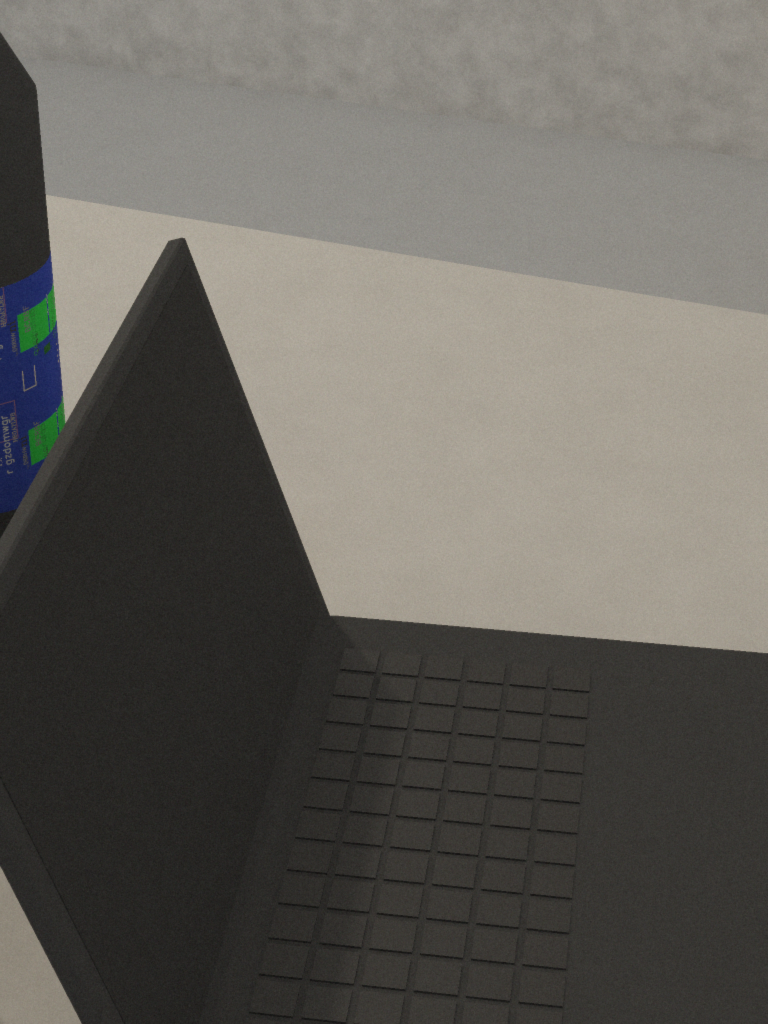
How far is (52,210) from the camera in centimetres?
135.2

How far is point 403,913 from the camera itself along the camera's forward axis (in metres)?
0.753

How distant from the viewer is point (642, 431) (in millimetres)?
1099

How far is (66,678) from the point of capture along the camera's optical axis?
0.646 metres

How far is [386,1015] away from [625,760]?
17.8 cm

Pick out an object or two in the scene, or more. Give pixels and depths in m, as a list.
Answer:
- laptop [341, 756]: 0.833 m

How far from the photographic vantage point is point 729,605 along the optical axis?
955mm

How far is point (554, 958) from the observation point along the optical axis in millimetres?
734

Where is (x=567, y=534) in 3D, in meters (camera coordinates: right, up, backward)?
(0.093, -0.011, -1.008)

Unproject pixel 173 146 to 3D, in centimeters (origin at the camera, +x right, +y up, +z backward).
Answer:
(-42.6, 74.0, -401.9)

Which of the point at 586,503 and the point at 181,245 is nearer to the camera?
the point at 181,245

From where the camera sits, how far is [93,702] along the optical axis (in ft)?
2.172

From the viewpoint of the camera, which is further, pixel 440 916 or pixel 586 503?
pixel 586 503

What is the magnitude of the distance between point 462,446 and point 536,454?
4.1cm

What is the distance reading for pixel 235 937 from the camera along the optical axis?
2.435 ft

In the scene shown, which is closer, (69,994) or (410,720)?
(69,994)

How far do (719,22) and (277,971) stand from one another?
342.2 cm

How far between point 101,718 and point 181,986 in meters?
0.100
